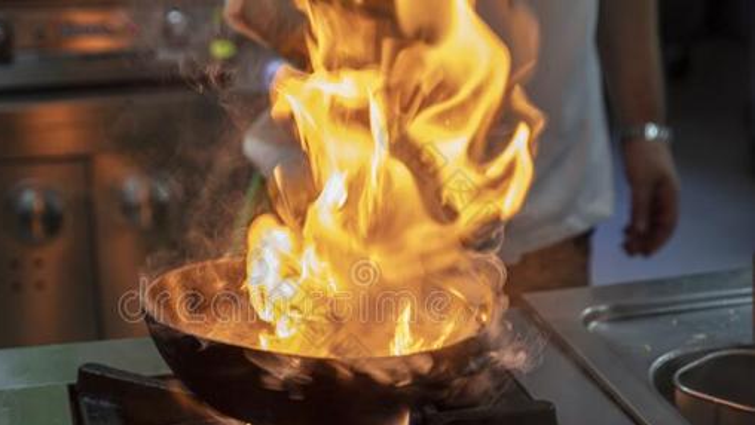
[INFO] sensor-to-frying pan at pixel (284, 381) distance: 142 cm
